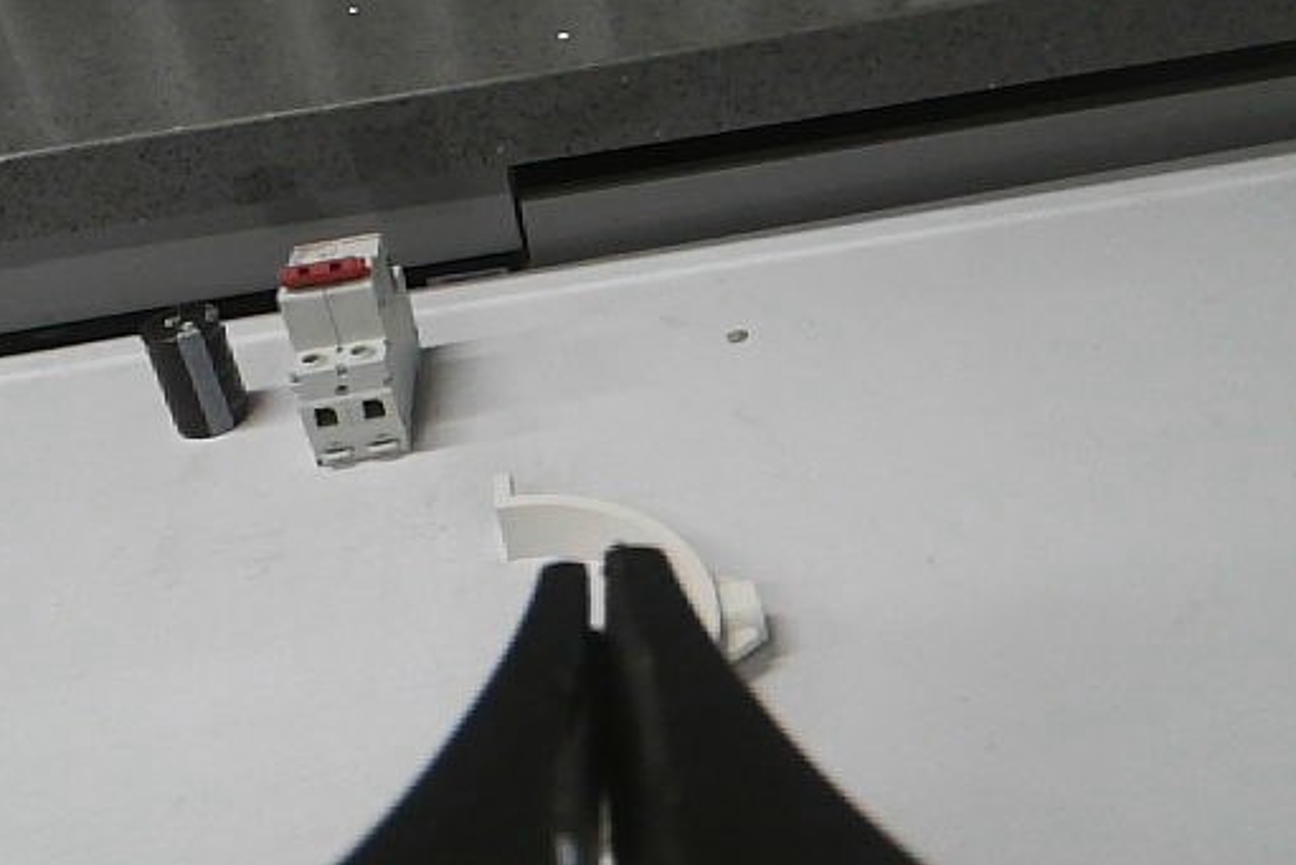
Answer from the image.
The length of the black cylinder is about 5.2 centimeters.
A grasp on the black cylinder requires a jaw opening of about 2.8 centimeters.
In this image, the depth of the red switch is roughly 45.0 centimeters.
The distance separating the red switch located at (328, 272) and the black cylinder located at (196, 374) is roughly 7.6 centimeters.
The photo places the black cylinder at a depth of 48.2 centimeters.
